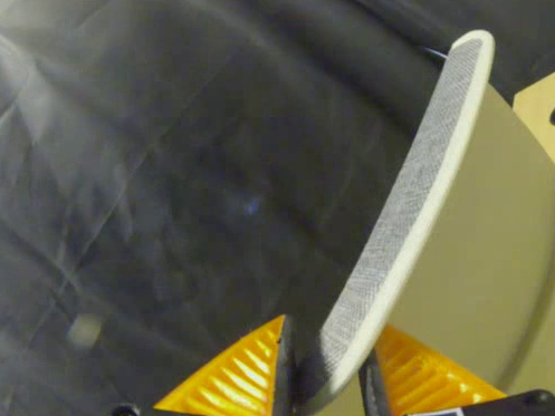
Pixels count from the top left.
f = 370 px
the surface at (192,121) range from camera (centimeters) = 74
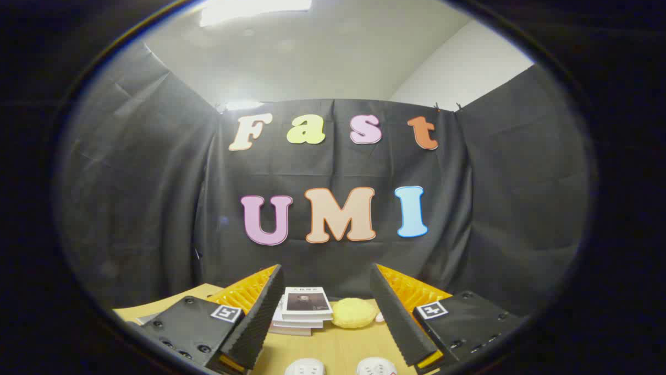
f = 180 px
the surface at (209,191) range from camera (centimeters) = 98
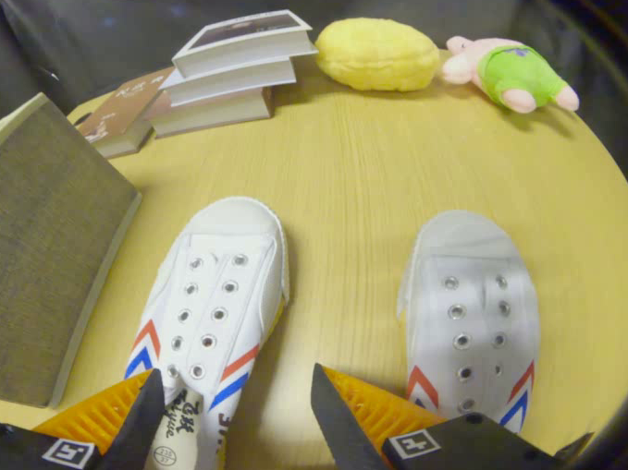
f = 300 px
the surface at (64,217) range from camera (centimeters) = 19
